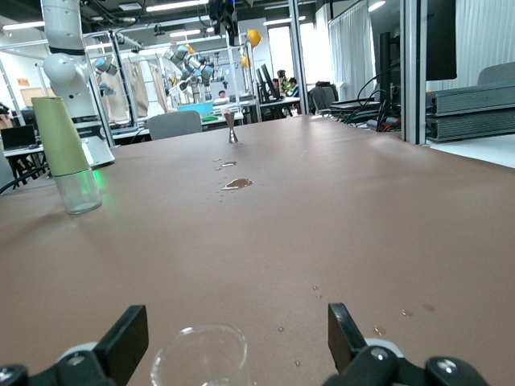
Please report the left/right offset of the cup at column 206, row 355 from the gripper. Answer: 29 millimetres to the left
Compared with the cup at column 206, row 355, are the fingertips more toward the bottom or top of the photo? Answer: top
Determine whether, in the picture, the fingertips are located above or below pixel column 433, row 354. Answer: above
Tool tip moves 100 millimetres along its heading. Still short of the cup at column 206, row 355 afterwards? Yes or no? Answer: no
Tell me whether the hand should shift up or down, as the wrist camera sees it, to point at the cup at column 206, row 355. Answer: down
